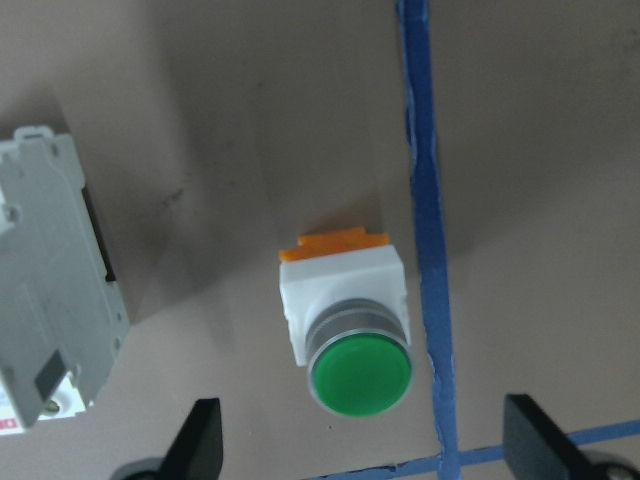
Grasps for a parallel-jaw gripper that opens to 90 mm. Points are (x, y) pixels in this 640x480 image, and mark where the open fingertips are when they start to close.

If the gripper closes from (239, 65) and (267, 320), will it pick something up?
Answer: No

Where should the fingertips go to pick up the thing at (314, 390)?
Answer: [[275, 394], [436, 213]]

